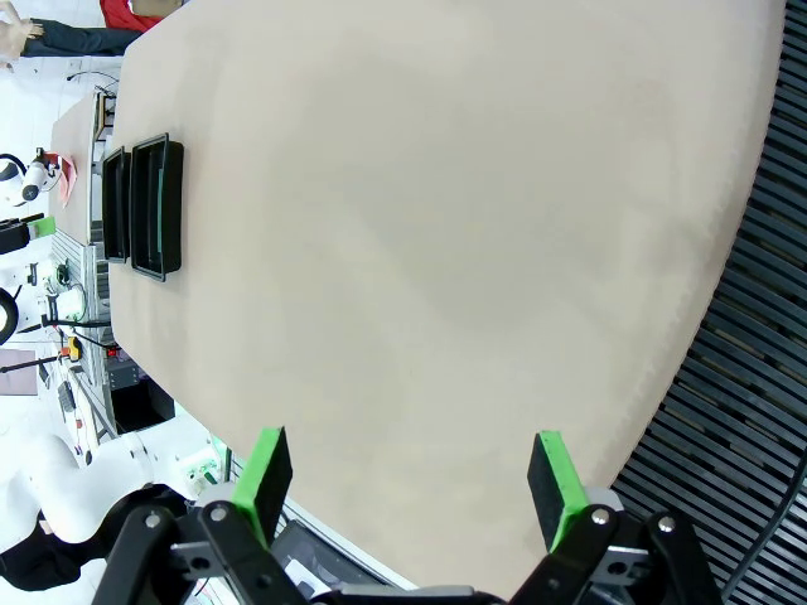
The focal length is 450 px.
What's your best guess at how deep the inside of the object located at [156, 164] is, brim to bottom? 1 in
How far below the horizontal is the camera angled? 52°
